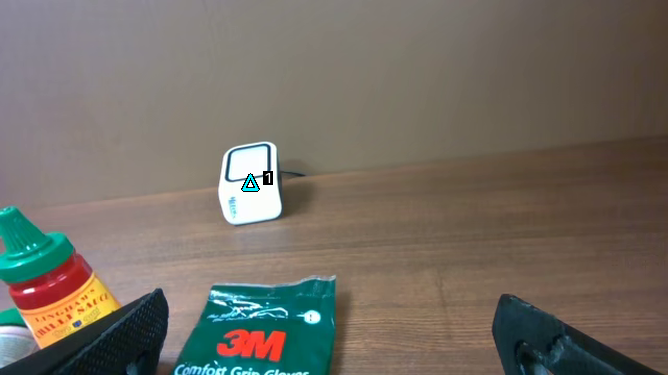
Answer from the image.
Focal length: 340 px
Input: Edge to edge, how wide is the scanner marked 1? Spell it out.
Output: Ten centimetres.
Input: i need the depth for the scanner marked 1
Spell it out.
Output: Fifty centimetres.
